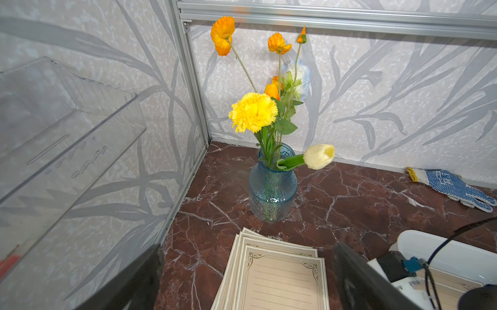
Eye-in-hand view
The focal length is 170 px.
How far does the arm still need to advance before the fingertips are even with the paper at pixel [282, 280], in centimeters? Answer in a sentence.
Ignoring sideways offset, the paper at pixel [282, 280] is ahead of the fingertips along the gripper's pointing direction by 16.7cm.
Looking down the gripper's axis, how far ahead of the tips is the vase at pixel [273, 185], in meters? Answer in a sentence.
Moving straight along its axis, the tool tip reaches the level of the vase at pixel [273, 185] after 0.252m.
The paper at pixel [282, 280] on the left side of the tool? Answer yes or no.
no
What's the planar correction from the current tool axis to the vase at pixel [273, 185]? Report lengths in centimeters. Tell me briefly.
Move the gripper 5.8cm to the right and 14.4cm down.
